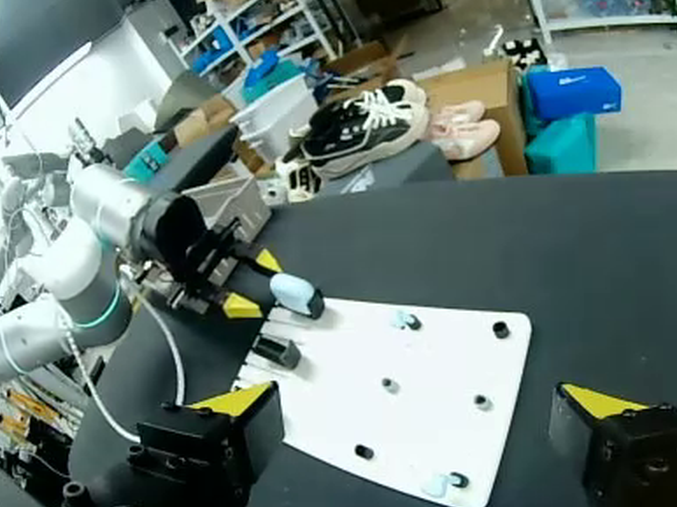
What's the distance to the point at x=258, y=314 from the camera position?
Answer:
38 centimeters
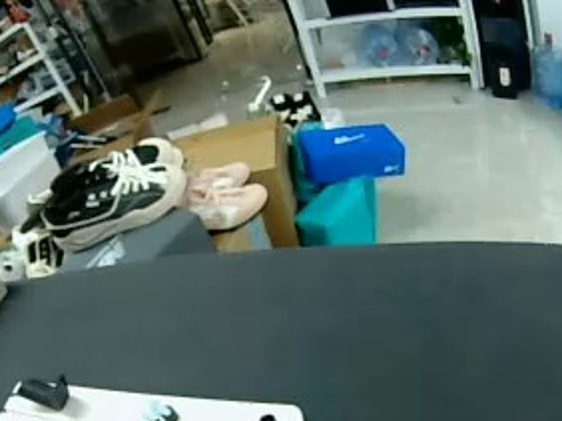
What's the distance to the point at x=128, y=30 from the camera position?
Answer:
430 centimeters
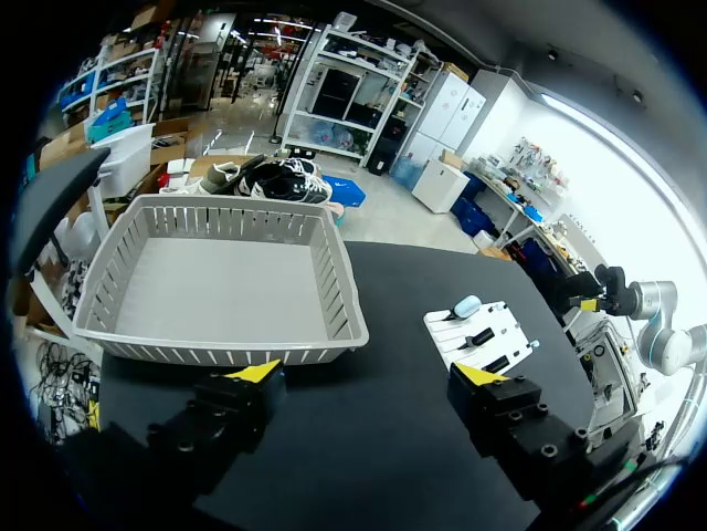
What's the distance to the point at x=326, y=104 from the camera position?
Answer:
220 centimeters
